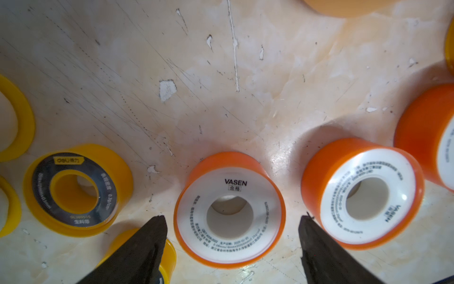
For the TCP to aim directly at the orange-rimmed spool near <226, 243>, the required in-plane correction is 2 millimetres left and 18 millimetres down.
